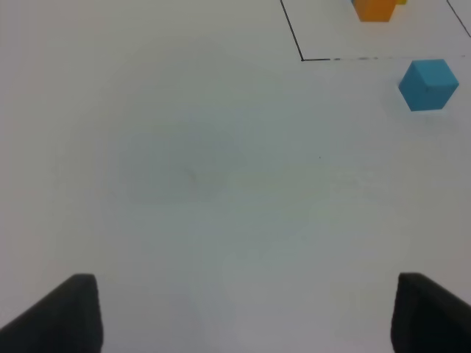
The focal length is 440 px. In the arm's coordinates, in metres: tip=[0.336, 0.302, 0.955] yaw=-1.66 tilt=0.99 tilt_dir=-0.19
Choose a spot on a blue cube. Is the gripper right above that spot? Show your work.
Blue cube: at (429, 84)
Where the gripper would land: below the picture
Offset right in the picture: about 0.225 m
Offset up in the picture: about 0.292 m
Picture right, in the arm's axes = (cos(yaw), sin(yaw)) = (cos(-1.66), sin(-1.66)) = (-0.089, -0.996)
Picture up, in the arm's axes = (-sin(yaw), cos(yaw)) = (0.996, -0.089)
Move = offset right * picture right + offset up * picture up = 0.225 * (-0.089, -0.996) + 0.292 * (0.996, -0.089) = (0.271, -0.250) m
New position = tip + move = (0.336, 0.302) + (0.271, -0.250) = (0.607, 0.052) m
Length of the move = sqrt(0.271^2 + (-0.250)^2) = 0.369 m
Lined up (within 0.02 m)? 0.369 >= 0.02, so no
